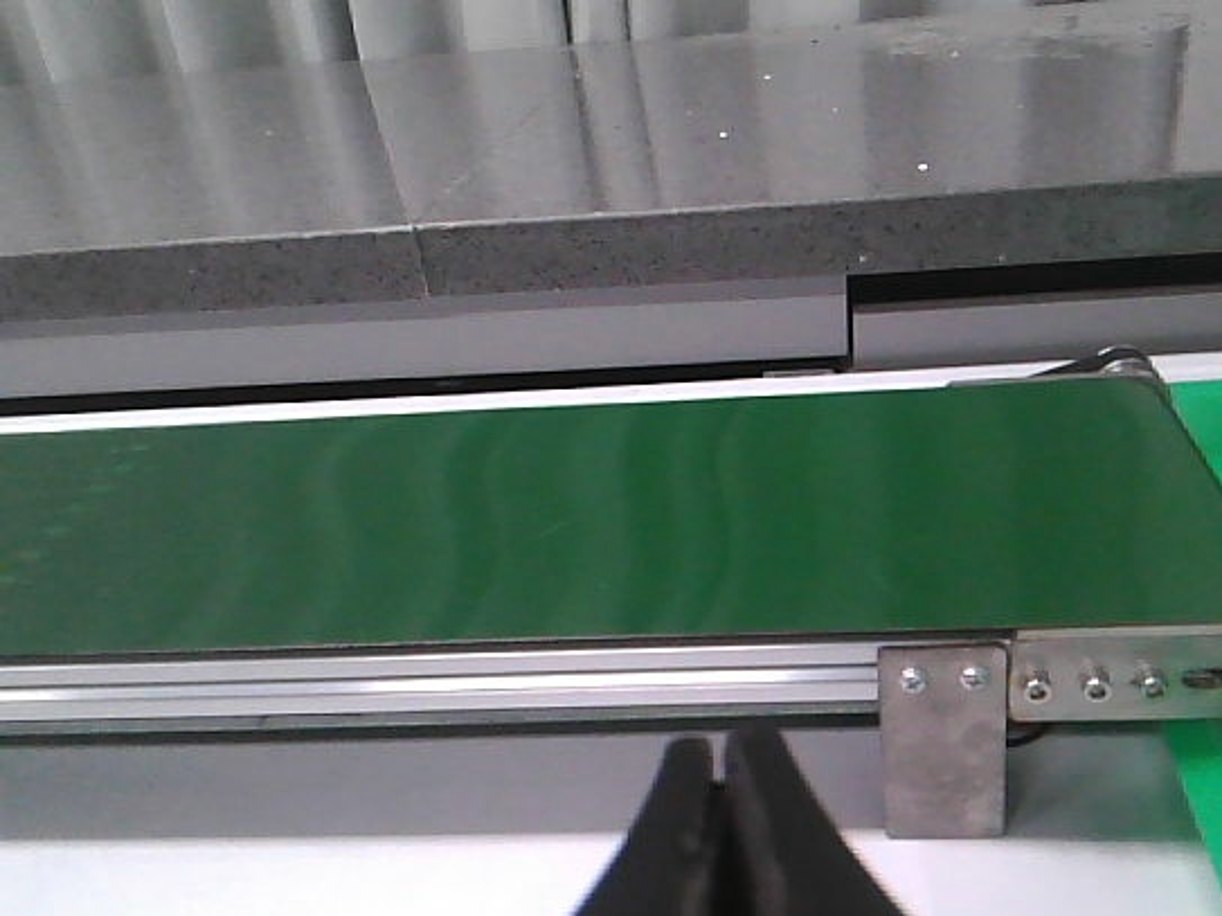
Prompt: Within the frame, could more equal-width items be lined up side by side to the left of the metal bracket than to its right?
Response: yes

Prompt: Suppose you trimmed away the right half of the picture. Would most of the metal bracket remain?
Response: no

